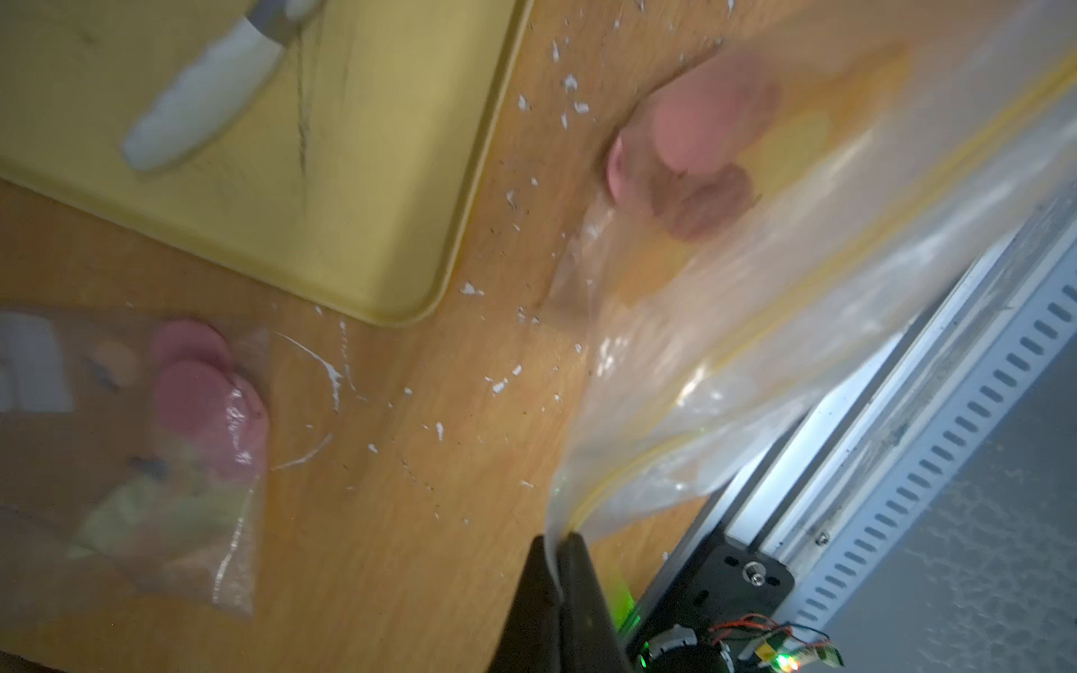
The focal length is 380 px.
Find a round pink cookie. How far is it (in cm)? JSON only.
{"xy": [185, 340], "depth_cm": 22.1}
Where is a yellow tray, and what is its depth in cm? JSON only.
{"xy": [327, 194], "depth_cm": 20.3}
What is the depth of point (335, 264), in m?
0.212
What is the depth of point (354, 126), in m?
0.196
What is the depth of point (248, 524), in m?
0.237
